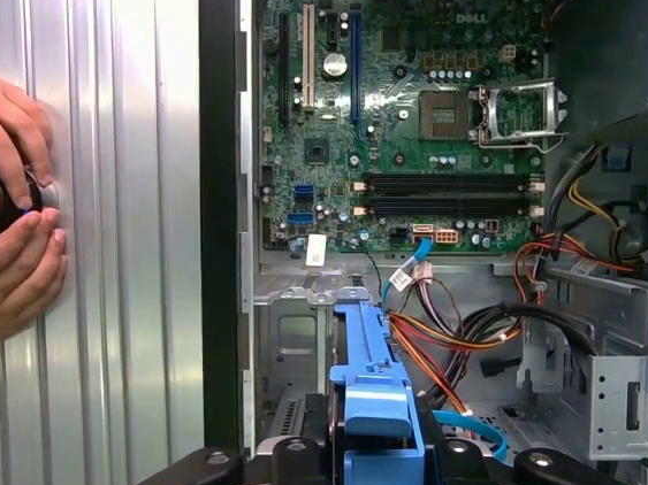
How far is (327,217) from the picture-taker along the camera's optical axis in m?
0.40

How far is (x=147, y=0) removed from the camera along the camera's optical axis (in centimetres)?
41.1

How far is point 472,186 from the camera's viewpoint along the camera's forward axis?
385 mm

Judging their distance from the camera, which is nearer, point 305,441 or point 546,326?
point 305,441

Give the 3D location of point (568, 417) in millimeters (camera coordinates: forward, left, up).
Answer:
(341, -188, -135)

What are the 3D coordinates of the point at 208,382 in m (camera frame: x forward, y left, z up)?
(0.247, 0.062, -0.075)

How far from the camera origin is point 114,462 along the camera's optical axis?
437mm

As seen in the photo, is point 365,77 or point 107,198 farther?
point 107,198

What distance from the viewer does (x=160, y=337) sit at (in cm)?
42.8

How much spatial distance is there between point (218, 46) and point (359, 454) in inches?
8.26

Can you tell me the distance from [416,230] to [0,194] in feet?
1.13

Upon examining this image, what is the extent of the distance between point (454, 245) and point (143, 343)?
29.8 cm

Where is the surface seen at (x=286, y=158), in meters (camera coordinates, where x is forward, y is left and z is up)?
(0.395, 0.033, 0.073)

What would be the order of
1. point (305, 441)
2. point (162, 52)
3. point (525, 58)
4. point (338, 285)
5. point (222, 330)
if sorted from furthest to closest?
point (162, 52) → point (525, 58) → point (338, 285) → point (222, 330) → point (305, 441)

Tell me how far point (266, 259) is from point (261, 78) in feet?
0.52

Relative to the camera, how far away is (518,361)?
40.2cm

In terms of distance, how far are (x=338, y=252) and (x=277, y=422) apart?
14.8 cm

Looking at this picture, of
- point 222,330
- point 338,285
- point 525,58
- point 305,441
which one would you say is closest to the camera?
point 305,441

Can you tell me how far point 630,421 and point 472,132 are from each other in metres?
0.24

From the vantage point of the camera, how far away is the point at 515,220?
0.39m

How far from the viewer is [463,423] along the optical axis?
0.29m

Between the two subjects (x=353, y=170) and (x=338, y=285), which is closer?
(x=338, y=285)

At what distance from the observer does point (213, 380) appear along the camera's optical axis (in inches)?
9.73
